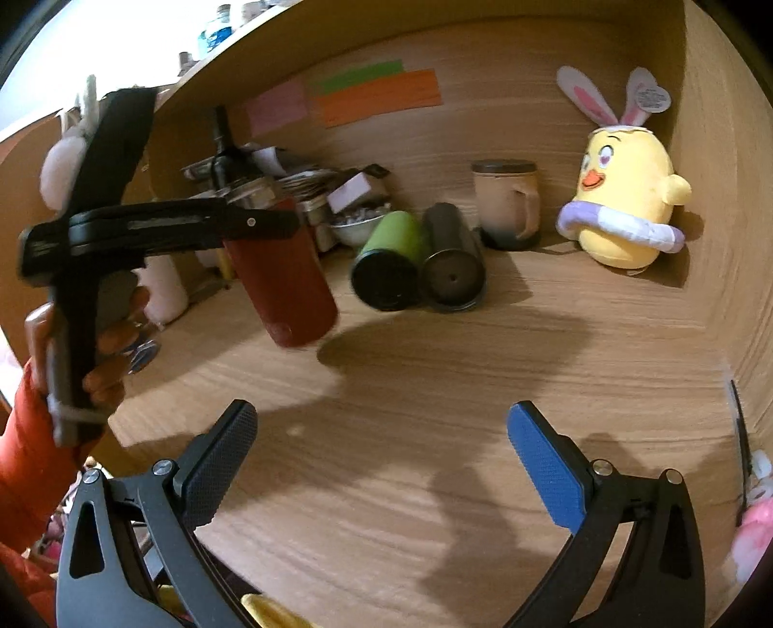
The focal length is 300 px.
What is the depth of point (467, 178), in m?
0.414
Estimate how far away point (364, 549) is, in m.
0.115
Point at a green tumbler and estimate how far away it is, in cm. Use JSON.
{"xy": [385, 271], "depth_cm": 27.7}
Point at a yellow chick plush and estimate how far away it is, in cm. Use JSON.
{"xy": [602, 212], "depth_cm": 22.0}
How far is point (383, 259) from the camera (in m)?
0.271
